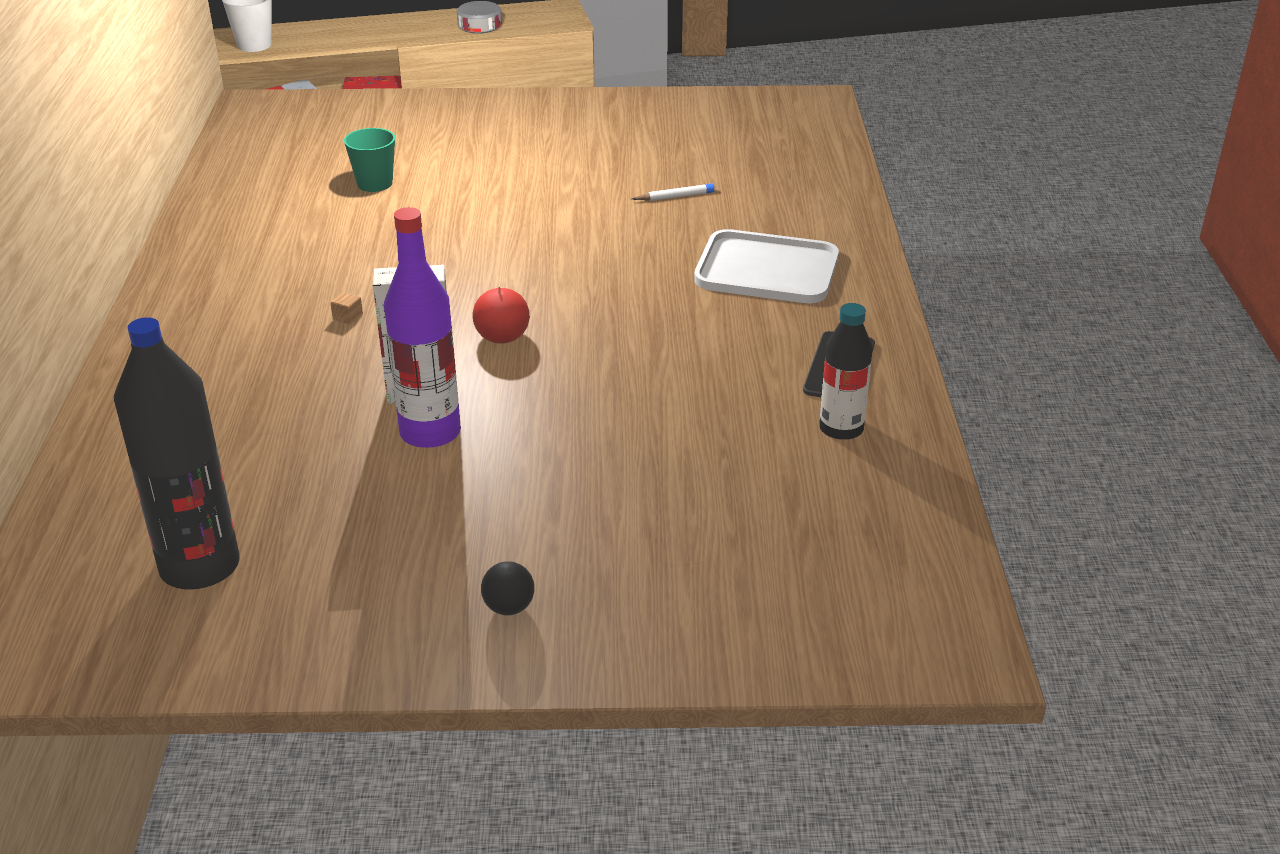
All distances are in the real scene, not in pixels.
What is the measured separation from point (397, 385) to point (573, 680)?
467mm

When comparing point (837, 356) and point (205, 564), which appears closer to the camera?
point (205, 564)

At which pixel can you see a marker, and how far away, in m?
(676, 192), 2.334 m

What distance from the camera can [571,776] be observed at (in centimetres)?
226.9

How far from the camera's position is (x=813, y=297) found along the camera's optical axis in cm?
208.6

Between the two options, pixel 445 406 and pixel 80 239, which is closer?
pixel 445 406

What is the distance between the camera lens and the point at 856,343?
1.762 m

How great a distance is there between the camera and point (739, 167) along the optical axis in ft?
7.960

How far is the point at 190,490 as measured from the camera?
5.077 ft

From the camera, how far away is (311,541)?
5.527ft

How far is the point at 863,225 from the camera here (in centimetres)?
227.0

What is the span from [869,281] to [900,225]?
5.137 feet

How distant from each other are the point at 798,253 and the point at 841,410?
45.2 cm

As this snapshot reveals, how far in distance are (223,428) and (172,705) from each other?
1.526 ft

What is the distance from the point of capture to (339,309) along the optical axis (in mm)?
2040

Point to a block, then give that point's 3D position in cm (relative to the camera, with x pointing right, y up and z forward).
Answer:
(346, 308), at (-39.9, 16.1, 203.3)

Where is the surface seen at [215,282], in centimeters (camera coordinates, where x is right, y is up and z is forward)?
(-60.7, 20.7, 213.9)

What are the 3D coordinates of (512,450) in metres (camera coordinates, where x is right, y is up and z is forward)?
(-0.155, -0.029, 1.820)

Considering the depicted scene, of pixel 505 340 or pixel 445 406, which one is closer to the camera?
pixel 445 406
